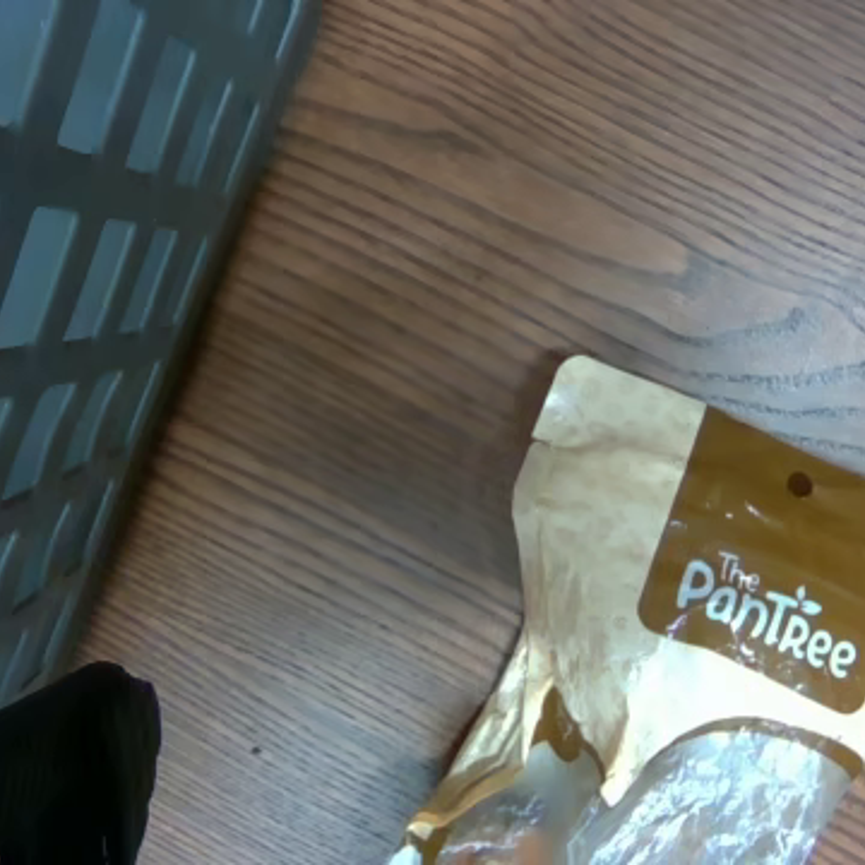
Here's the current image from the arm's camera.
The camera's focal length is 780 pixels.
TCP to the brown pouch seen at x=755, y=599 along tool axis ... 10cm
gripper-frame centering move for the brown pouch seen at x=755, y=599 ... Right 6cm, down 6cm
